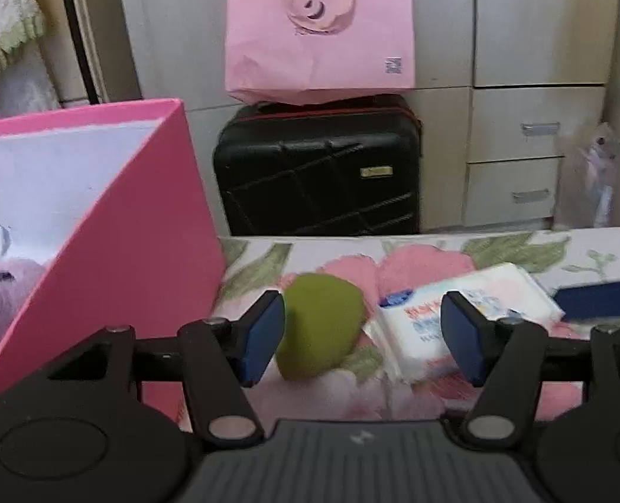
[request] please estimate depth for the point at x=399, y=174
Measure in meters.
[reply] 0.704 meters
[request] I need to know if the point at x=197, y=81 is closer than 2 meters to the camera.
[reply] Yep
